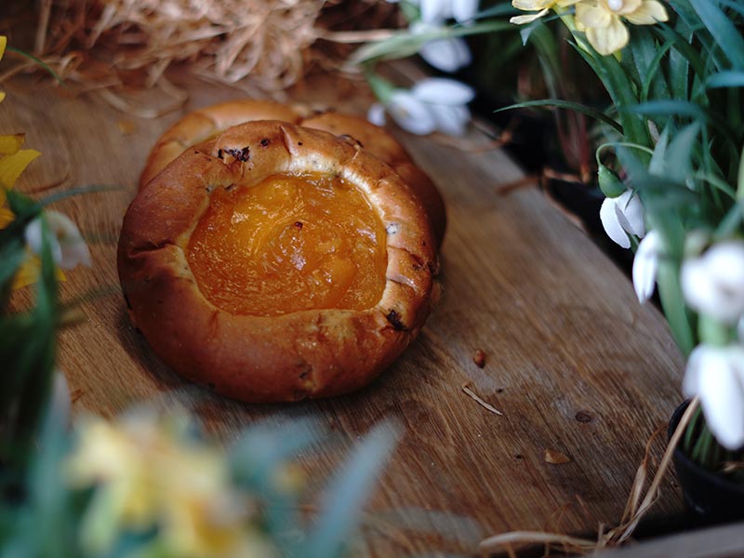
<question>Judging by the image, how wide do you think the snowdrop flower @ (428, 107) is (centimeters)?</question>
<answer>2.4 cm.</answer>
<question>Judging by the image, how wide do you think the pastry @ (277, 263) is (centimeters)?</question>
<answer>11.0 cm.</answer>
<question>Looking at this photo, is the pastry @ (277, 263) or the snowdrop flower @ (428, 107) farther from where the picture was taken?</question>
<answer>The snowdrop flower.</answer>
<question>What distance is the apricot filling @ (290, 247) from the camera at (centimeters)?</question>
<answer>44.8 cm.</answer>
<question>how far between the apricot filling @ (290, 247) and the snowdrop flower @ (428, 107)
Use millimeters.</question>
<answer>150 mm.</answer>
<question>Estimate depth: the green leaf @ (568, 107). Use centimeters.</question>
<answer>41.8 cm.</answer>
